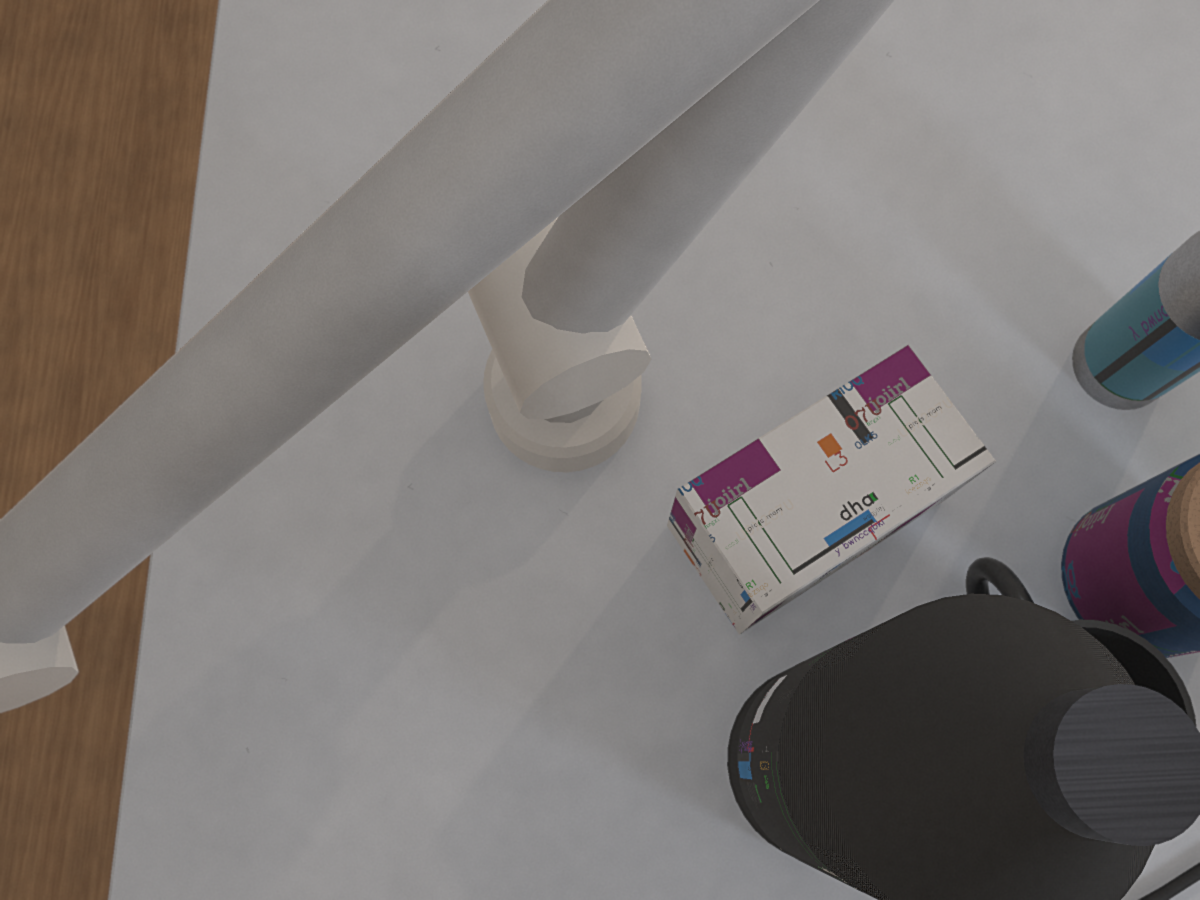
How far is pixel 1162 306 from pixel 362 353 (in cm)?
34.4

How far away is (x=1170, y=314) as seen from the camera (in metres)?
0.475

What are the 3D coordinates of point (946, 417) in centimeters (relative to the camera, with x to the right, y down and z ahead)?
(14.7, -1.4, 47.8)

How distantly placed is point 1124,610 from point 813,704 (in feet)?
0.751

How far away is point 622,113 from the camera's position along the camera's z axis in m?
0.280

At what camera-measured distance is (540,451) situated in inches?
20.54

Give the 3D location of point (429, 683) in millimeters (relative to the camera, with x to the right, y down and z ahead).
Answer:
(-80, 109, 525)

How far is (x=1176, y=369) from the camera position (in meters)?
0.503

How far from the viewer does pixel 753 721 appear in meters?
0.448

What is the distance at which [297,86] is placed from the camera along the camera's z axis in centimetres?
61.0

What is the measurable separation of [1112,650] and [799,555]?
5.64 inches

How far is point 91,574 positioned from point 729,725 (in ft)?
0.927

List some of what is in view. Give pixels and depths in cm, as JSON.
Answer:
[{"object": "box", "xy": [824, 488], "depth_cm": 47.0}]

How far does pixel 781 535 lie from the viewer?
465 millimetres

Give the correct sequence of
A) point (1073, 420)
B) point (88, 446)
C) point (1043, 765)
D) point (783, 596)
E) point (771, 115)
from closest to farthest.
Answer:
point (1043, 765) → point (771, 115) → point (88, 446) → point (783, 596) → point (1073, 420)

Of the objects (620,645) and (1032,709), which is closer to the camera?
(1032,709)

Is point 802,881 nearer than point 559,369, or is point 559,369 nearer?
point 559,369

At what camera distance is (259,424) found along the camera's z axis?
0.345 metres
